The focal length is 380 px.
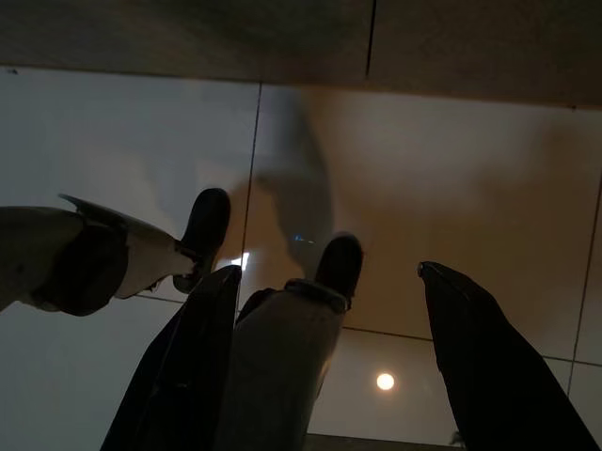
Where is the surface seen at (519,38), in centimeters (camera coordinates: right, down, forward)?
(21.5, -17.2, 37.6)

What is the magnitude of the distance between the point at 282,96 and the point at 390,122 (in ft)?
0.614

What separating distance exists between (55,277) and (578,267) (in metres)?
0.705

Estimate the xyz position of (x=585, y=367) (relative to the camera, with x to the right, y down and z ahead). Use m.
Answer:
(0.452, 0.252, 0.600)

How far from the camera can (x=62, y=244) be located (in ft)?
1.023

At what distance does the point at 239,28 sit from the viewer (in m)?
0.426

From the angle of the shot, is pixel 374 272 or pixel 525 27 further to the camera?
pixel 374 272

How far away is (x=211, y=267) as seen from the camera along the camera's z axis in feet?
2.203

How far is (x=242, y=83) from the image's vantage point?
0.654 m

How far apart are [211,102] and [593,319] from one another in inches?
28.63

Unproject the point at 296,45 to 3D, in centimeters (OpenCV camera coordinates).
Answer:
(-0.7, -19.7, 45.0)

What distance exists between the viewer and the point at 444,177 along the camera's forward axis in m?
0.616

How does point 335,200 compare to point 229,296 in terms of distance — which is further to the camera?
point 335,200

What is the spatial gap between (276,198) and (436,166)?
0.272 meters

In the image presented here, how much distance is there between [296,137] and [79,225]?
0.392m

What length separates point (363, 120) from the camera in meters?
0.630

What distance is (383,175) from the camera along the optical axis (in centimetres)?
62.7

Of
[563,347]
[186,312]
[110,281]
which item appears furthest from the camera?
[563,347]

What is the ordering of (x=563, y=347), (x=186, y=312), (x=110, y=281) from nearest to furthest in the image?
(x=186, y=312) → (x=110, y=281) → (x=563, y=347)

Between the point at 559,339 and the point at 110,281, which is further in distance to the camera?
the point at 559,339

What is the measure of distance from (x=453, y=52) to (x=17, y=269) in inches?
18.17

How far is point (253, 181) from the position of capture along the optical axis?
658 mm

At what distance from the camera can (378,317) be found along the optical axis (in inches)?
24.59
